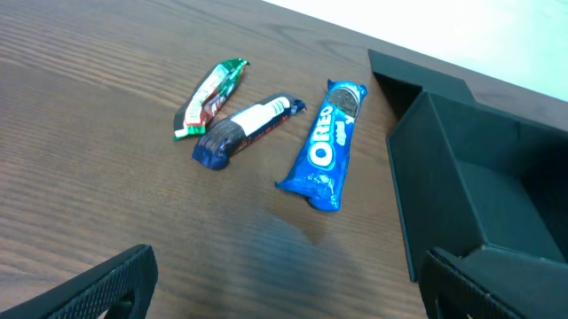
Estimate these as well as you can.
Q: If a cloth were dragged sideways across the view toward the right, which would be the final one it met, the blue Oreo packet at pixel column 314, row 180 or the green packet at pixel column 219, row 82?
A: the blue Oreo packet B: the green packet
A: A
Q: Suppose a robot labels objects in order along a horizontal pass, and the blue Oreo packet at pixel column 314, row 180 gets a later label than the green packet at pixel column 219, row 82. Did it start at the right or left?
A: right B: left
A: B
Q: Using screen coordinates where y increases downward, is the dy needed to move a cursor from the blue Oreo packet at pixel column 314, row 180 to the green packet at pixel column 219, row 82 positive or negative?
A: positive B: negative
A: B
